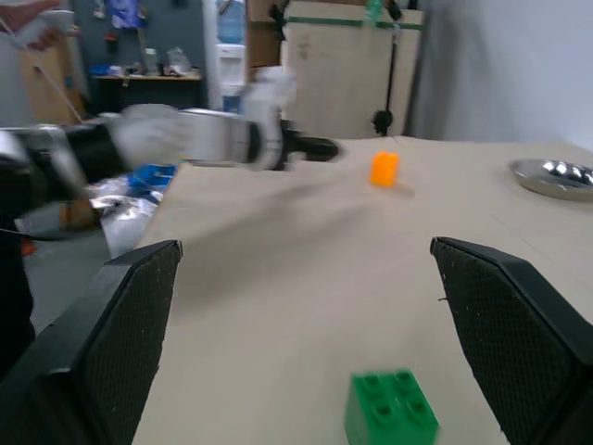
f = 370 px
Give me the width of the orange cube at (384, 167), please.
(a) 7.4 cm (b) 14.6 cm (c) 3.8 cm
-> (c)
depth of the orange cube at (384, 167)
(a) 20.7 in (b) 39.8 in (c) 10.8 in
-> (a)
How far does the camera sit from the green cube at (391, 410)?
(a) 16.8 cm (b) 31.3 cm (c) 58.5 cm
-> (a)
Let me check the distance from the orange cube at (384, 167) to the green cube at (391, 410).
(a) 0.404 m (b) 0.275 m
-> (a)
